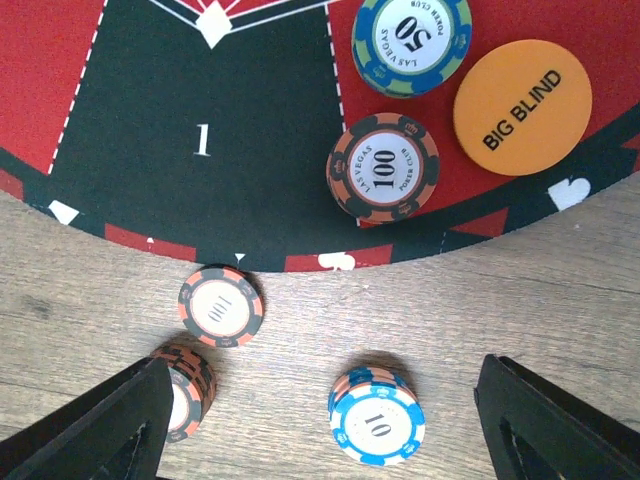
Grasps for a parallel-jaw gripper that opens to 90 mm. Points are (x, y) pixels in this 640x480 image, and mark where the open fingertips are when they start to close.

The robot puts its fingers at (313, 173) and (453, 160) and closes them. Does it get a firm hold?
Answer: Yes

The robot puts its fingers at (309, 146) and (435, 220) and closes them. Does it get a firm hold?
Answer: Yes

